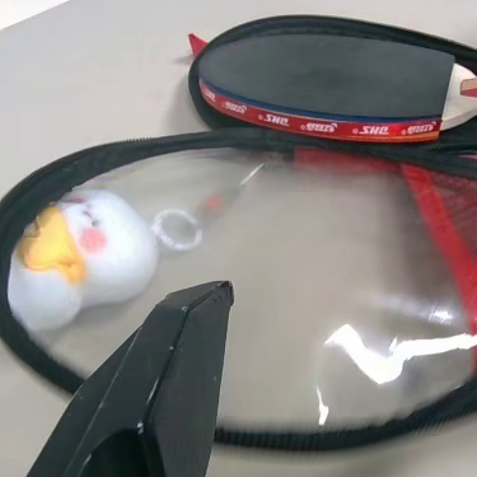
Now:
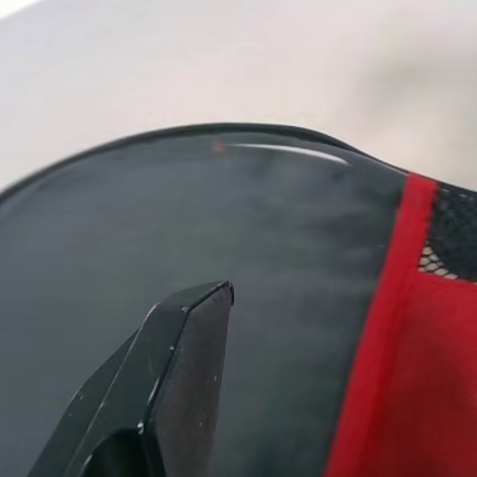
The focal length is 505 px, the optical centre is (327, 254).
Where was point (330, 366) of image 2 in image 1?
[427, 106]
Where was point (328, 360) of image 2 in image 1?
[426, 104]
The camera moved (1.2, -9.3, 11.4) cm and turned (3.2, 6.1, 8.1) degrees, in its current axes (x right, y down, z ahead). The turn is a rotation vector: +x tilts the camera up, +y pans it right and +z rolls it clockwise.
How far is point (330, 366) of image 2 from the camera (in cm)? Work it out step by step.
Same point in image 1: (427, 106)
Lens distortion: small
Corrected for the turn = (427, 106) rotated by (-3.2, -6.1, -8.1) degrees = (352, 129)
Parallax in y = 129 − 366 = -237 px
Pixels from centre = 129 − 254 = -125 px
Depth = (focal length × move down − pixels from centre × move ahead) ÷ parallax = (505 × (-9.3) − (-125) × 11.4) ÷ (-237) = (-4696.5 − (-1425)) ÷ (-237) = -3271.5 ÷ (-237) = 13.8 cm
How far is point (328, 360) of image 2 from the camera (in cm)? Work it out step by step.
Same point in image 1: (426, 104)
Lens distortion: small
Corrected for the turn = (426, 104) rotated by (-3.2, -6.1, -8.1) degrees = (351, 128)
Parallax in y = 128 − 360 = -232 px
Pixels from centre = 128 − 254 = -126 px
Depth = (focal length × move down − pixels from centre × move ahead) ÷ parallax = (505 × (-9.3) − (-126) × 11.4) ÷ (-232) = (-4696.5 − (-1436.4)) ÷ (-232) = -3260.1 ÷ (-232) = 14.1 cm
